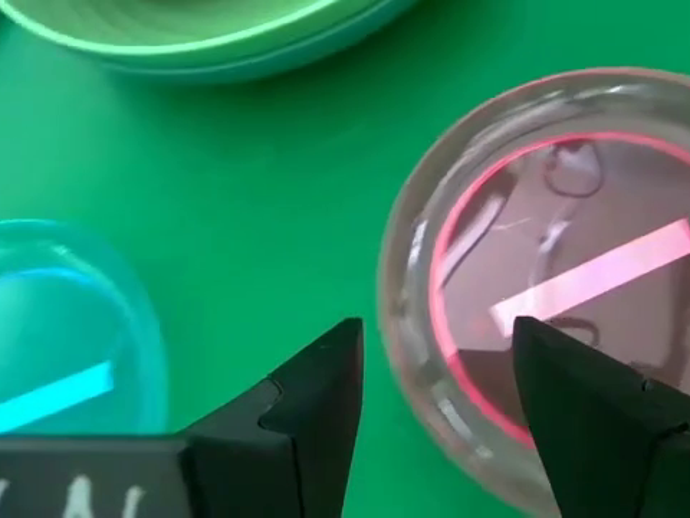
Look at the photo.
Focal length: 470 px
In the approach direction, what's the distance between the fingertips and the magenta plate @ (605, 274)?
0.056 metres along the approach axis.

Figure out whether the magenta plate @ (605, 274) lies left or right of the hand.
Hmm, right.

